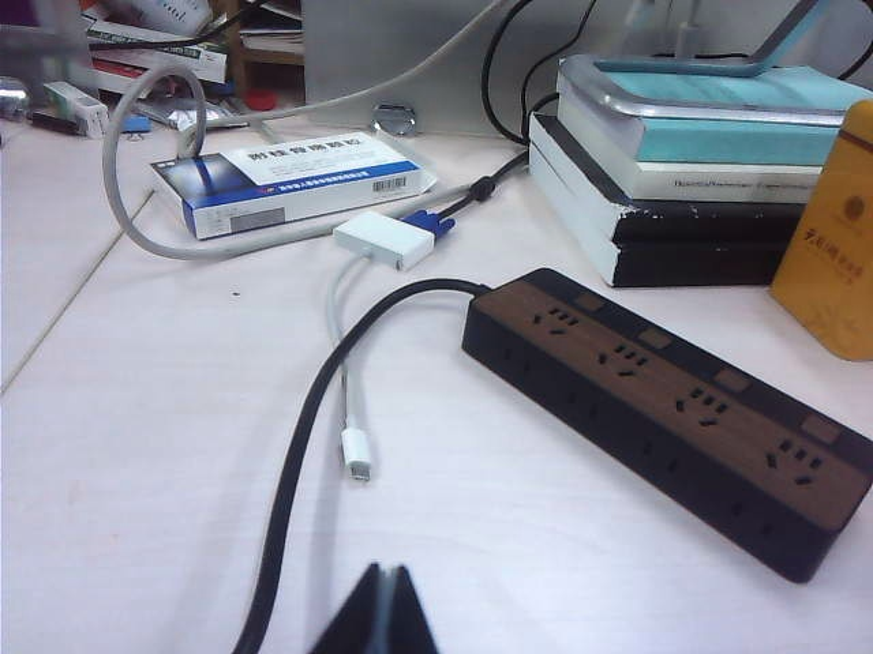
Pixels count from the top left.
Q1. Give the along-axis distance from the fingertip plane to the black power strip at pixel [669, 410]. Answer in a sentence.
A1. The forward offset of the black power strip at pixel [669, 410] from the gripper's fingertips along the gripper's axis is 16.2 cm.

Q2. How far laterally do the gripper fingers have to travel to be aligned with the black power strip at pixel [669, 410]? Answer in a sentence.
A2. Measured sideways from the fingers, the position of the black power strip at pixel [669, 410] is 10.7 cm right.

